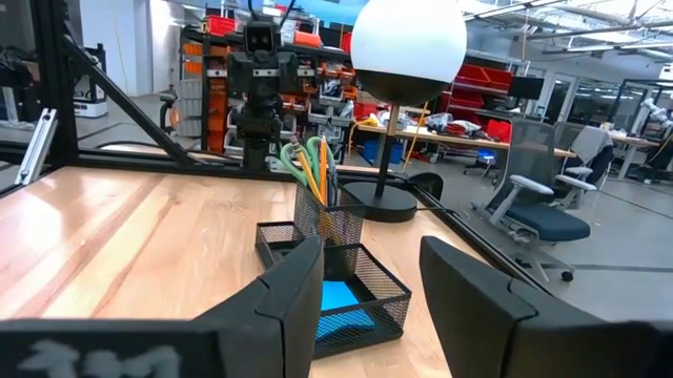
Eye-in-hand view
<question>I'm aiming for the yellow pencil near (323, 143): left or right from here?</question>
<answer>To reach the yellow pencil near (323, 143), the hand has to go left.</answer>
<question>In the wrist-mounted camera's frame, is an up or a down shift needed to point at the organizer near (363, 319)?</question>
<answer>To aim directly at the organizer near (363, 319), the end effector must shift, in its own camera frame, down.</answer>
<question>How far ahead of your fingertips is the organizer near (363, 319), counting only the way the gripper faces?</question>
<answer>Counting only the direction the gripper points, the organizer near (363, 319) is ahead of the jaw tips by 0.150 m.</answer>
<question>How far back from the lens is the yellow pencil near (323, 143)?</question>
<answer>From the lens, the yellow pencil near (323, 143) is about 0.451 m away.</answer>
